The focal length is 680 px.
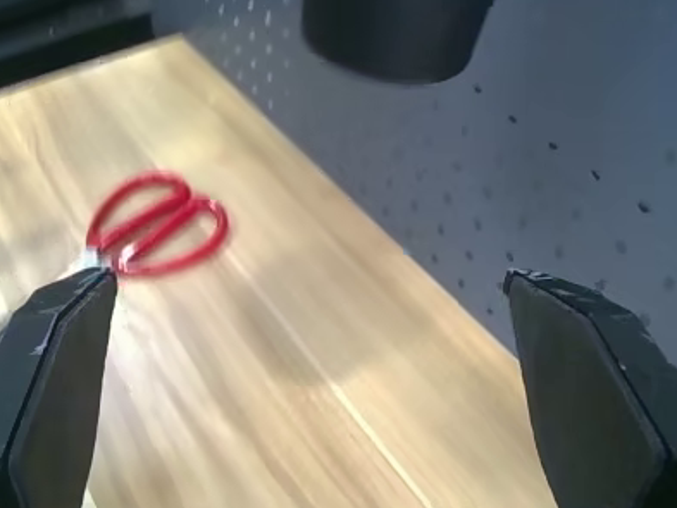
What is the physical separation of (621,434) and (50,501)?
0.240 feet

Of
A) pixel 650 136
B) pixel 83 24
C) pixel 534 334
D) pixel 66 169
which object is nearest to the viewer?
pixel 534 334

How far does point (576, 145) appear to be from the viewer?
30.6 cm

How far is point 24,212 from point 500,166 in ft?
1.028

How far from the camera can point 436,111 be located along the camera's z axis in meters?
0.370

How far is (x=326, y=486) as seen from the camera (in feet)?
1.106

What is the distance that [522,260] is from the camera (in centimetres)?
36.3

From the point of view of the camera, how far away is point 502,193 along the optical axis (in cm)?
35.6

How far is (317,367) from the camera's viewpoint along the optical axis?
1.265 ft

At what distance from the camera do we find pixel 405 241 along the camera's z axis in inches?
17.56

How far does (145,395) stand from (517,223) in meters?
0.214

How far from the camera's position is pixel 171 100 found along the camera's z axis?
1.821 ft

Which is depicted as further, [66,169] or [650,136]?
[66,169]

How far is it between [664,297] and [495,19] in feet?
0.457

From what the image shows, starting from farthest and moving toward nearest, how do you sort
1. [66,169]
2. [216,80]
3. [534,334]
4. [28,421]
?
[216,80] > [66,169] > [534,334] > [28,421]

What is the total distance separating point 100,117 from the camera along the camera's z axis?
532mm

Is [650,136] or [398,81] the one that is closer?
[398,81]

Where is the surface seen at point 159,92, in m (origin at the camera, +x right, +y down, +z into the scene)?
(-0.151, -0.137, 0.563)

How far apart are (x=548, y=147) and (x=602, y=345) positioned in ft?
0.773

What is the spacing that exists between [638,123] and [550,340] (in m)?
0.196

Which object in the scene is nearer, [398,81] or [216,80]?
[398,81]

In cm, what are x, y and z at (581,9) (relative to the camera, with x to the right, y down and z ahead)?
(9.4, -9.5, 27.7)

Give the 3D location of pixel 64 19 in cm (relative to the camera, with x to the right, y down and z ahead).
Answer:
(-35.8, -30.8, 85.6)
